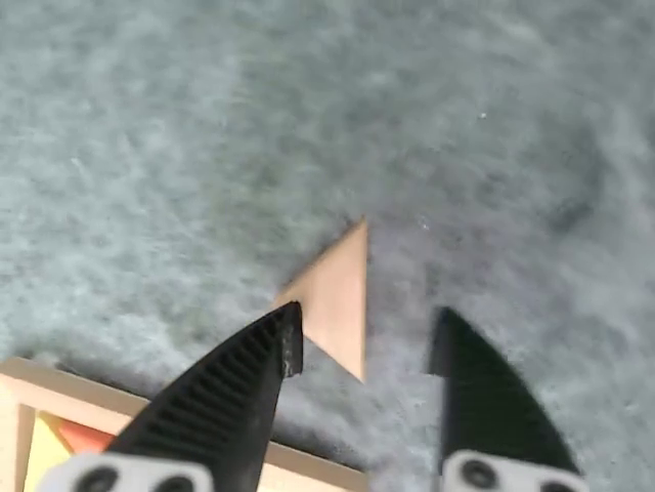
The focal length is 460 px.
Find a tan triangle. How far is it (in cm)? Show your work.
Position in the image: (331, 287)
Edge pixels: (277, 297), (365, 299)
Span in the image = √((365 − 277)² + (299 − 297)²) = 88 px
True span ≈ 2.5 cm
Depth = focal length × true span / span in the image = 460 × 2.5 / 88 = 13.1 cm
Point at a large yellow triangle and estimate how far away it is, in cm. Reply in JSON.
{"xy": [48, 451], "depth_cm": 15.7}
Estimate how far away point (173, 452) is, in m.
0.079
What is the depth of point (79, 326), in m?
0.147
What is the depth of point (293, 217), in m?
0.125
